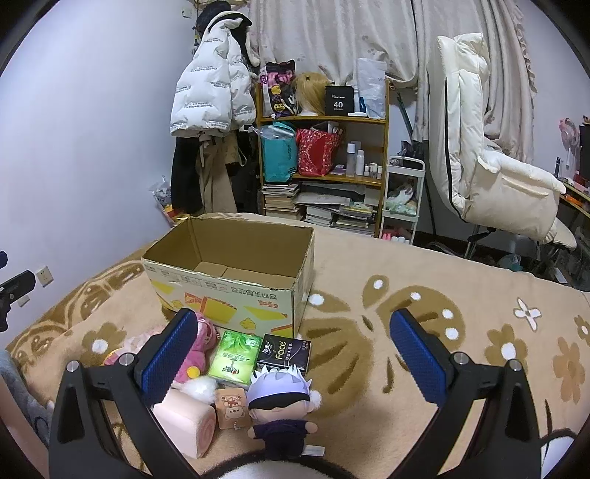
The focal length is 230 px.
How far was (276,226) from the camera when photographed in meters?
0.365

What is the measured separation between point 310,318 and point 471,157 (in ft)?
2.236

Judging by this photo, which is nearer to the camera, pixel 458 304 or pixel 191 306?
pixel 191 306

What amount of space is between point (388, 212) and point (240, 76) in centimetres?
103.8

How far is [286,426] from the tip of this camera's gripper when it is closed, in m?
0.149

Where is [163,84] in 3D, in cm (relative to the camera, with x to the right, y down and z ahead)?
(-83.1, -101.1, 99.5)

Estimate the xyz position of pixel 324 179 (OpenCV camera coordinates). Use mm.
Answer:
(164, -348, 1191)

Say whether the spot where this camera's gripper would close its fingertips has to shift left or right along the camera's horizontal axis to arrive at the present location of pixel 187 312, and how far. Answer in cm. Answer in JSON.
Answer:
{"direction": "left", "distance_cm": 5.0}

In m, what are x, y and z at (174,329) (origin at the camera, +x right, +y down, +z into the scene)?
(-0.050, 0.036, 0.082)

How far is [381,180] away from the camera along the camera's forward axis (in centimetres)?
108.1

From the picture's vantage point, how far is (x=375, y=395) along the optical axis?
0.729ft

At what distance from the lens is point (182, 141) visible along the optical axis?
3.421 feet

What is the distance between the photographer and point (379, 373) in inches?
9.80

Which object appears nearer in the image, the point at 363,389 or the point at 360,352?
the point at 363,389

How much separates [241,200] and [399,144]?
102.4 cm

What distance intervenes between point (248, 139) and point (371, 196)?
82.2cm

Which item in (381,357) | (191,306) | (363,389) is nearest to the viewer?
(363,389)

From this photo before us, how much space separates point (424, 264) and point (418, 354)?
460 millimetres

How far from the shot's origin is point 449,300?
1.132 ft

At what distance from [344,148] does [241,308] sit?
3.812 feet

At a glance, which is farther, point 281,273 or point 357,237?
point 357,237

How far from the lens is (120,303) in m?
0.347

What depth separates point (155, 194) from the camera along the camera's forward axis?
113.6 centimetres

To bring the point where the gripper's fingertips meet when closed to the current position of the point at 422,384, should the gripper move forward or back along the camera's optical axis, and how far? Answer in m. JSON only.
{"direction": "back", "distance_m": 0.065}

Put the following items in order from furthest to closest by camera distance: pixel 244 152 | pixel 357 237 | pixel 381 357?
pixel 244 152, pixel 357 237, pixel 381 357

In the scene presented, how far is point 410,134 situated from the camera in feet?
3.555

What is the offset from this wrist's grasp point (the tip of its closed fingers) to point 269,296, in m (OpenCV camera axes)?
(-0.030, 0.022, 0.122)
